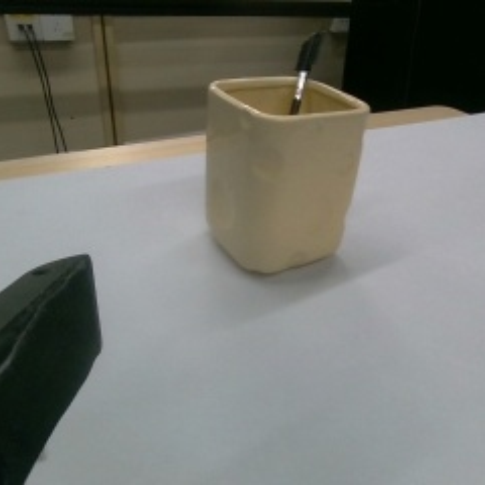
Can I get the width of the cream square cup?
9.6 cm
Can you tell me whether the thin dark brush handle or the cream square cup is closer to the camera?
the cream square cup
